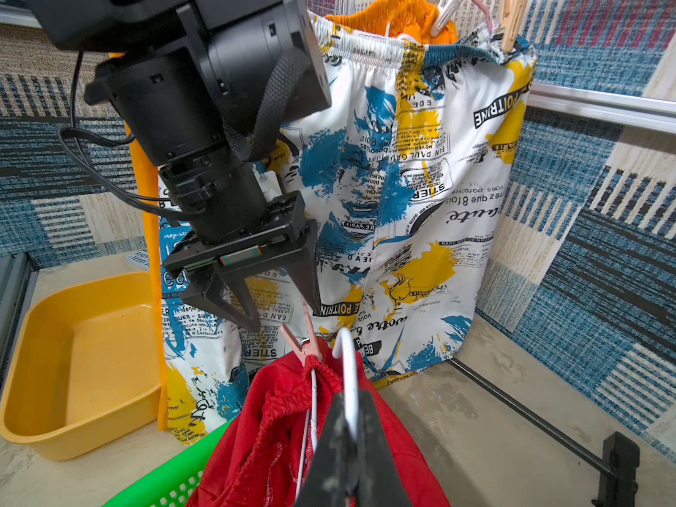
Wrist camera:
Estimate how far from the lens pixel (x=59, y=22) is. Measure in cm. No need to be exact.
About 14 centimetres from the camera.

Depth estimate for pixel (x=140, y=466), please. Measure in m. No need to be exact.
0.33 metres.

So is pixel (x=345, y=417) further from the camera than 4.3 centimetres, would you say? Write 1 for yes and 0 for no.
1

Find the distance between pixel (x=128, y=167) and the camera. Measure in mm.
Roughly 639 millimetres.

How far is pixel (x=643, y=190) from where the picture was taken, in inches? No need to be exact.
It's roughly 14 inches from the lens.

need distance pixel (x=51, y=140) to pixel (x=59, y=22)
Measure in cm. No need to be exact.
~59 centimetres

